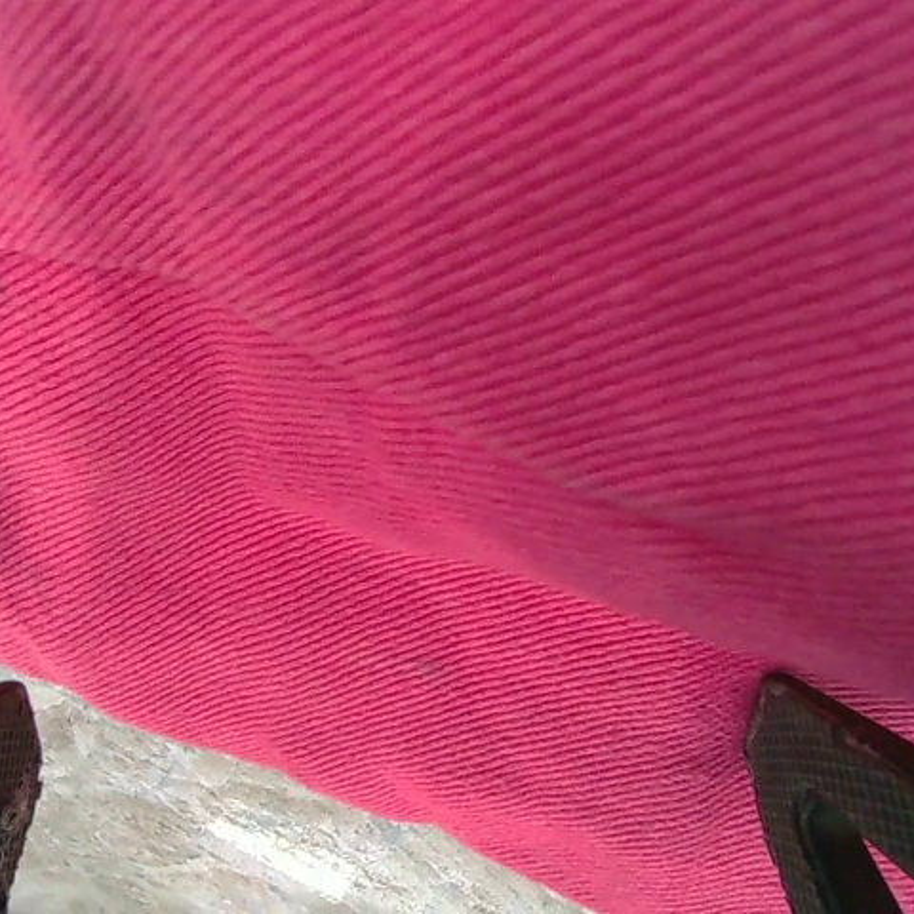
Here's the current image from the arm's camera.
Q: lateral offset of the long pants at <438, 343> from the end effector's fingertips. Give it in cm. right by 0.4 cm
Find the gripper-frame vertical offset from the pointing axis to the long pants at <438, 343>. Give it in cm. up by 5.0 cm
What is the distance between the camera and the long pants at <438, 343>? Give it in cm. about 7.2 cm
